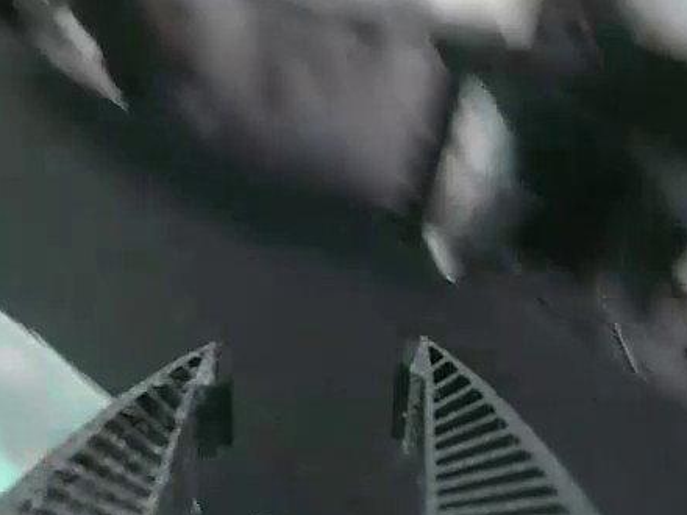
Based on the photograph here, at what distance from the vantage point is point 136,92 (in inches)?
24.15

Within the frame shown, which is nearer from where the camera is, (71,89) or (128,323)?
(128,323)

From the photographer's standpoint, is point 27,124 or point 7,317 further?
point 27,124

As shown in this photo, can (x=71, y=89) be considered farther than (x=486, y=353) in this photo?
Yes

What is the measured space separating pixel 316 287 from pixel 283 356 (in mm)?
66

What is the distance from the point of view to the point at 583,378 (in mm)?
469

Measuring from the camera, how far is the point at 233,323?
43.7cm

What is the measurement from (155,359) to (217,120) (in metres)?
0.269

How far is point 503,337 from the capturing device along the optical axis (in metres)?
0.480

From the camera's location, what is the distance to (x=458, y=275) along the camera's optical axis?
1.704ft

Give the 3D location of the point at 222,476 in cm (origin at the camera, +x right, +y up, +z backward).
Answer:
(-6.1, -11.1, -35.9)

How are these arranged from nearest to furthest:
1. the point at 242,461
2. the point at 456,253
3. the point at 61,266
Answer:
1. the point at 242,461
2. the point at 61,266
3. the point at 456,253

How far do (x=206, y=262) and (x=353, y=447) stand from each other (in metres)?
0.162

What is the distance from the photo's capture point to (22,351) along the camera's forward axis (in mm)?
389

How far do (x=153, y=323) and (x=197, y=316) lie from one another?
0.090 ft

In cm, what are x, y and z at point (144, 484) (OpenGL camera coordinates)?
(-2.6, -2.9, -9.1)

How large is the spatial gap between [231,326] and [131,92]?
284mm

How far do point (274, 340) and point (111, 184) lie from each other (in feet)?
0.603

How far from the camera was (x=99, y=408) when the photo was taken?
1.227ft

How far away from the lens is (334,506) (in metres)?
0.362

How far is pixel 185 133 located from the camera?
0.581 meters

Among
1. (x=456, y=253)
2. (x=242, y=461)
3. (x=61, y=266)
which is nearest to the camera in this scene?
(x=242, y=461)

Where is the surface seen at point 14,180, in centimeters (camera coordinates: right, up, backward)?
(-23.6, 5.5, -49.3)
